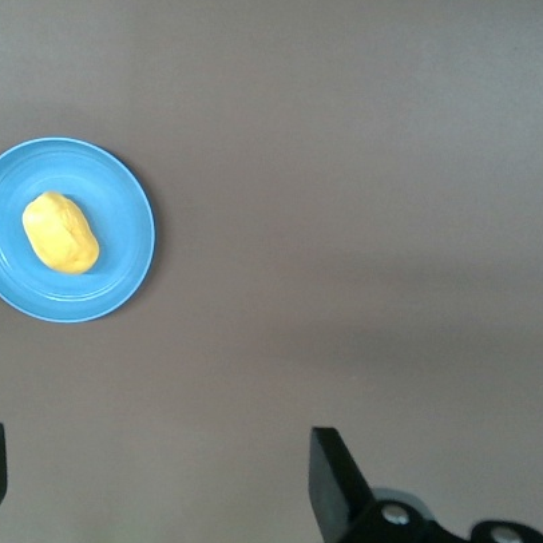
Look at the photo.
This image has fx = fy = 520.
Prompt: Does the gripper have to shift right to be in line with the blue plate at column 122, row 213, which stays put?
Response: No.

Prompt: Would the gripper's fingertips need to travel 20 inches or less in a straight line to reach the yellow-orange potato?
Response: Yes.

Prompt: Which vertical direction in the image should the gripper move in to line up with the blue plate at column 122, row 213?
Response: Up.

